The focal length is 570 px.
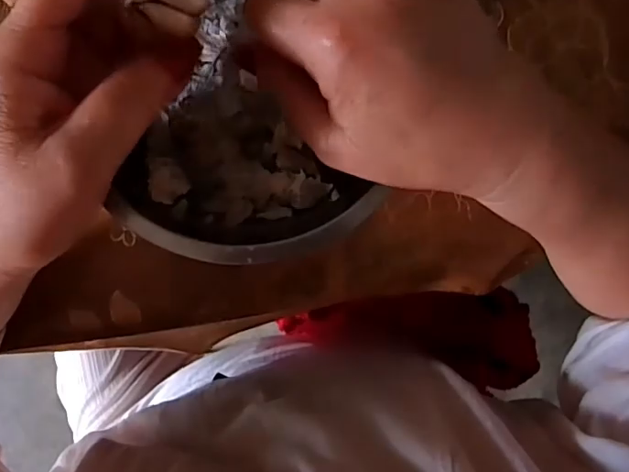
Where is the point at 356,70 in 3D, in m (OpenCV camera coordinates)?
(0.015, -0.054, 0.183)

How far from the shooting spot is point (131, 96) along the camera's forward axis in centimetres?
16.9

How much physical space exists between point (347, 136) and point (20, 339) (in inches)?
8.70

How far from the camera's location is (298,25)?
0.612 feet

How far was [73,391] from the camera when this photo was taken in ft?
1.773

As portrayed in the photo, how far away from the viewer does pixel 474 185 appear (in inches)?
8.29

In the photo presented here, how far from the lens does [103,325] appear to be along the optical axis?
293 millimetres

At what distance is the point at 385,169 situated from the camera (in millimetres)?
210

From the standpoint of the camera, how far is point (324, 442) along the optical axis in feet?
0.988

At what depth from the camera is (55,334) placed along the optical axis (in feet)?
0.952

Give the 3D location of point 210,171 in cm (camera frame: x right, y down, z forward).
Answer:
(-4.8, -3.0, 25.8)

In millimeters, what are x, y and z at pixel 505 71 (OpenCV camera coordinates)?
(73, -58, 196)

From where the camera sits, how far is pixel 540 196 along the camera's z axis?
8.46 inches
